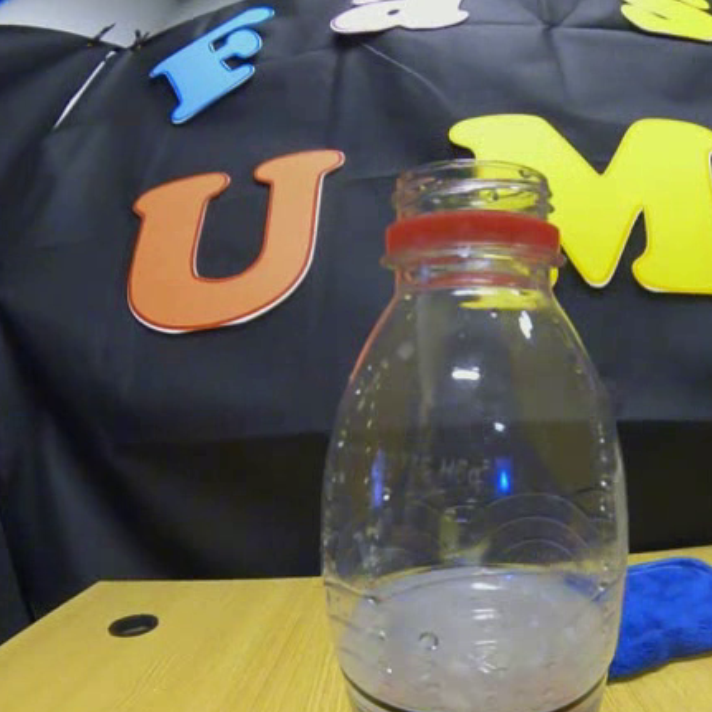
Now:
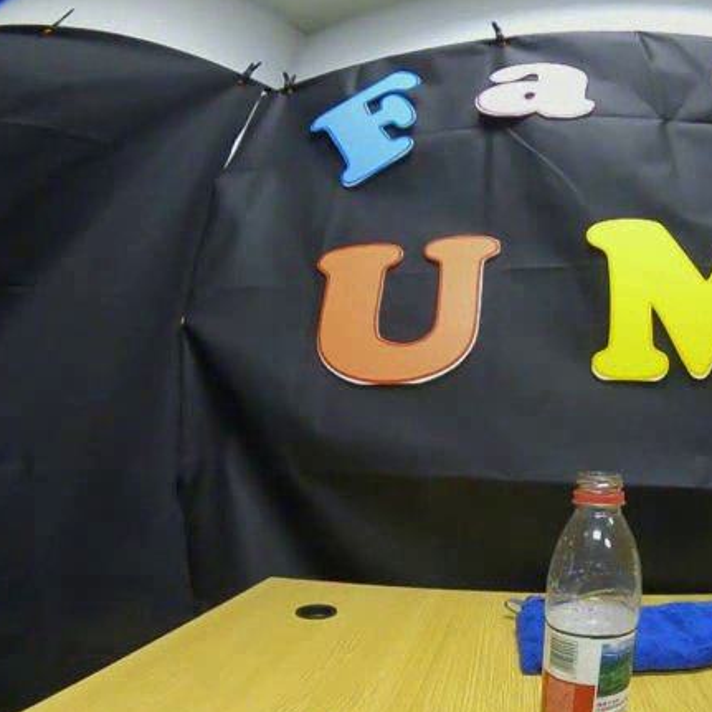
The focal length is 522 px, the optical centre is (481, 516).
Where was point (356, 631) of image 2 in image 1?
[176, 648]
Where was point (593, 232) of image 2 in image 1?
[458, 130]
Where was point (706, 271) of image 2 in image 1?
[600, 165]
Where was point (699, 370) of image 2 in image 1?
[597, 277]
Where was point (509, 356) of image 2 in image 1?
[352, 279]
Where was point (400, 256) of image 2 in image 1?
[226, 183]
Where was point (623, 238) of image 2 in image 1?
[495, 134]
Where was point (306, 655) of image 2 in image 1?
[110, 687]
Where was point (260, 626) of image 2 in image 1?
[63, 653]
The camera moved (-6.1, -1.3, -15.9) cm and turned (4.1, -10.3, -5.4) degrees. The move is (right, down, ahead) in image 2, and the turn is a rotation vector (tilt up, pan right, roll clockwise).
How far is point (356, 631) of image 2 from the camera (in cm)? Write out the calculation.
Match in image 1: (176, 648)
Lens distortion: too large to triangulate
Depth ≈ 55.1 cm
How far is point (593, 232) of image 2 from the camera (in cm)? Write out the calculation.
Match in image 1: (458, 130)
Lens distortion: too large to triangulate
Depth ≈ 64.5 cm
